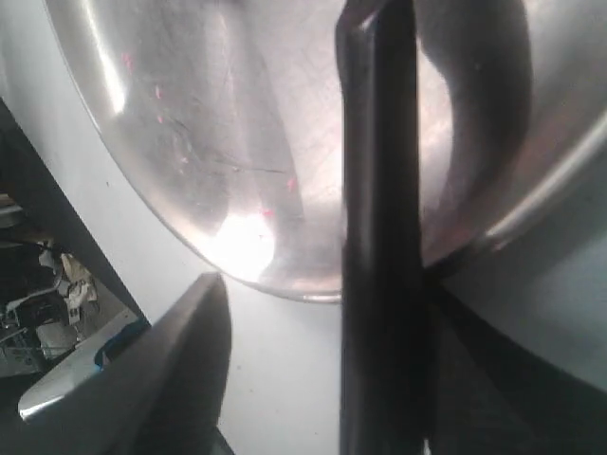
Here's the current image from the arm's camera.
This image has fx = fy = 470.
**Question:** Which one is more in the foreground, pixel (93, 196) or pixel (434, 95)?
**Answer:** Pixel (434, 95) sits closer.

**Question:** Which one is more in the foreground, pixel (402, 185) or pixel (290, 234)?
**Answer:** Pixel (402, 185) sits closer.

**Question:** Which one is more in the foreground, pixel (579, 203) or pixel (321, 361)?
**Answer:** Pixel (579, 203) sits closer.

